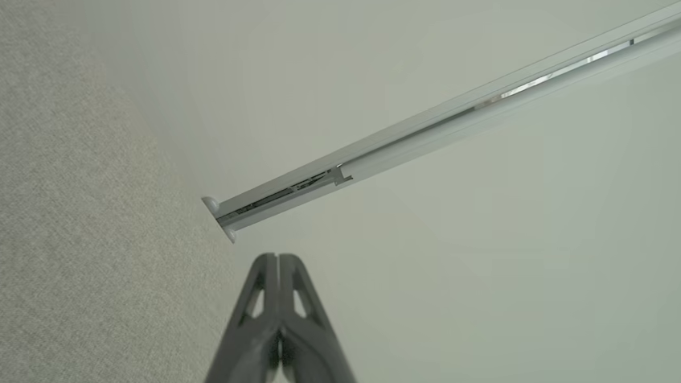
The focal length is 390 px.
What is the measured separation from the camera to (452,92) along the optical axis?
732mm

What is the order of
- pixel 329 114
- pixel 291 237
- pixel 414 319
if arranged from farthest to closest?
pixel 414 319 > pixel 291 237 > pixel 329 114

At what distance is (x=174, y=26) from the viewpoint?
0.64m

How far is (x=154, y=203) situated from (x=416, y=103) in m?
0.53

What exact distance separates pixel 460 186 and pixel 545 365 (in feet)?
1.96

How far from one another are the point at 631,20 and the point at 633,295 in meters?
0.60

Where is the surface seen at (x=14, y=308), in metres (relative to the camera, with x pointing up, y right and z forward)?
(-0.053, -0.150, 0.158)

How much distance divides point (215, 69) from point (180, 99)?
3.27 inches

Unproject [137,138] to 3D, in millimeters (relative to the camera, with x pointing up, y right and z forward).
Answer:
(50, -185, 349)

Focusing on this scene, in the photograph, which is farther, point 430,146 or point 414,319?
point 414,319

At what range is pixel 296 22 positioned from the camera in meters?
0.66

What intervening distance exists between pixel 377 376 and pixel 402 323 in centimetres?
19.2

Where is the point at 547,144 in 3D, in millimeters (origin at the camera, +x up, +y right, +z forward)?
(83, 373, 784)

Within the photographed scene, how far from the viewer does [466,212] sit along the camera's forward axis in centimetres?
82.9

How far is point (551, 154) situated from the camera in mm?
793

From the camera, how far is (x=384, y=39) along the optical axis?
68.2 cm

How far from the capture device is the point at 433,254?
2.843 feet

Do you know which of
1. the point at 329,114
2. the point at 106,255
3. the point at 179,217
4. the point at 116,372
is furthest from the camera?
the point at 329,114

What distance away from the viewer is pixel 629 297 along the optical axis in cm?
95.8

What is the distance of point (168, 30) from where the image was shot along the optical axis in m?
0.64

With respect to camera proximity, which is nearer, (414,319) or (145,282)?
(145,282)

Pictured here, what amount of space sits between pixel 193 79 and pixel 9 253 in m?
0.56

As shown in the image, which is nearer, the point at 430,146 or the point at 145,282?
the point at 145,282
